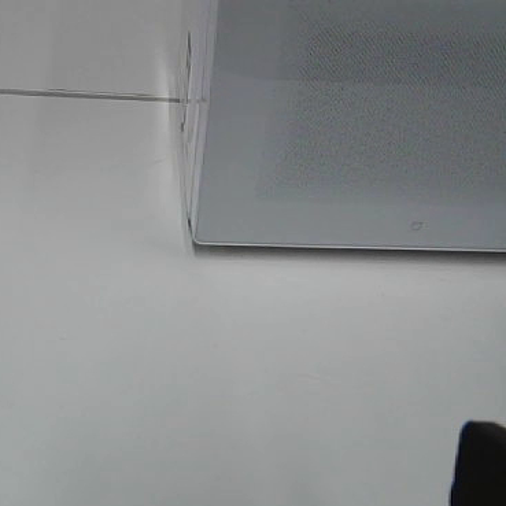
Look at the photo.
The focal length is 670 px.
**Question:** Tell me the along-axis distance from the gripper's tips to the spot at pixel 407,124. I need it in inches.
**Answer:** Around 14.6 inches forward.

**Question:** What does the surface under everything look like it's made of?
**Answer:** Smooth, glossy white material, possibly laminate.

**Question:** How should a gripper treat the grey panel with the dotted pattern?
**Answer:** Touch it gently along its edges and avoid pressing or scraping its smooth face.

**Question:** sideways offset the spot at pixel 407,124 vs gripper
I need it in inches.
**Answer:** It's 6.2 inches right.

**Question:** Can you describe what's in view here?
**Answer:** A flat grey panel with a fine dotted pattern and a pale edge sits at the upper right of a smooth, white, slightly shiny surface. A thin dark line runs across the white surface from the left to the panel's side. A small part of something black shows at the lower right edge.

